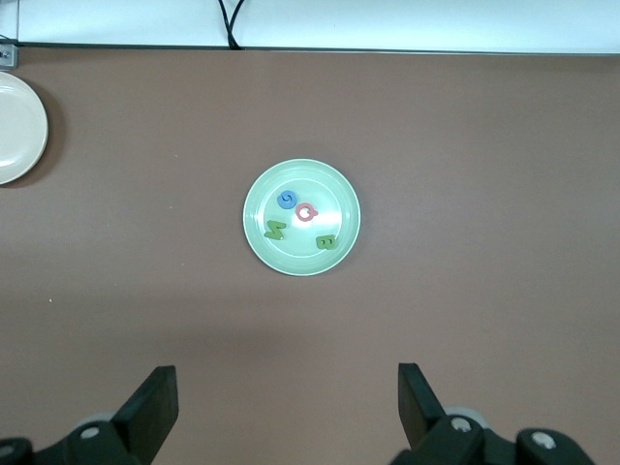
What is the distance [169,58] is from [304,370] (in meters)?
0.603

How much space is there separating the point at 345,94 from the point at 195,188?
0.314 meters

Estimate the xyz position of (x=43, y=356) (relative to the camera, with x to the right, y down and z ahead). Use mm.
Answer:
(-469, 214, 647)

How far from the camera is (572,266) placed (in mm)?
653

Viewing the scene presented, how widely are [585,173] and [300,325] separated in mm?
570

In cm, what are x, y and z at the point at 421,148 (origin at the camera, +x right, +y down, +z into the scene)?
(19.4, -15.1, 66.2)

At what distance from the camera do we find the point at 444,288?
0.652 meters

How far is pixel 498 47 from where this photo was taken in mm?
666

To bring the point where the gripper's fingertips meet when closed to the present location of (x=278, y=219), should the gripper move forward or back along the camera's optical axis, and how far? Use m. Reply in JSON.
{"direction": "forward", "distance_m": 0.488}

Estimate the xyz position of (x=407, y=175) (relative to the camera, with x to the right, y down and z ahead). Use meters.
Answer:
(0.167, -0.103, 0.660)

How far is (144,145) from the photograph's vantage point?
2.170 feet

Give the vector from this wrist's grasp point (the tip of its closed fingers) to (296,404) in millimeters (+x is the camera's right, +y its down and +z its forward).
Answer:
(-16, 234, 479)

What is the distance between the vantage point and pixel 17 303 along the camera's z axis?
0.650 metres

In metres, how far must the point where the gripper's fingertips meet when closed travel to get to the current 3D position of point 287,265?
0.475

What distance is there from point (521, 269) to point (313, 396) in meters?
0.425

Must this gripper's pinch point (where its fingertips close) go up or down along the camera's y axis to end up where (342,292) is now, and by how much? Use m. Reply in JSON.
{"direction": "down", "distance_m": 0.041}

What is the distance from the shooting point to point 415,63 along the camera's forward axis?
2.192 ft

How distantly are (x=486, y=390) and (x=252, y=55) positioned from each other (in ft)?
2.361

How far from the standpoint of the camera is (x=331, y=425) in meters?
0.642

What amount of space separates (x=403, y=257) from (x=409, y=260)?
11mm

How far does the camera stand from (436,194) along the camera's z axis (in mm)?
659

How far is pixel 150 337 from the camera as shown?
64.8 centimetres
